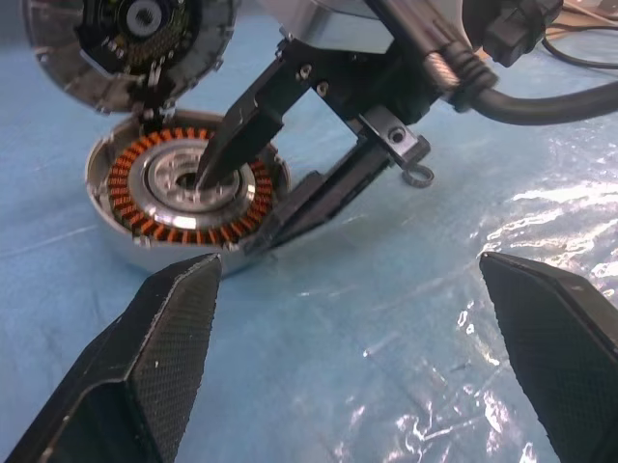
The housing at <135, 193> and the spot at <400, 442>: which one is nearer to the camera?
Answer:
The closer one is the spot at <400, 442>.
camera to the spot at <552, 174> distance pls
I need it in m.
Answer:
It's about 0.266 m away.
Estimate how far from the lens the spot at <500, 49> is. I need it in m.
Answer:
About 0.132 m from the camera.
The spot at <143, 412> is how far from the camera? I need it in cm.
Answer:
6.0 cm, roughly.
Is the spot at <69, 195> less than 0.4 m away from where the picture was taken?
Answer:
yes
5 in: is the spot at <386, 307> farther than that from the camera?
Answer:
yes
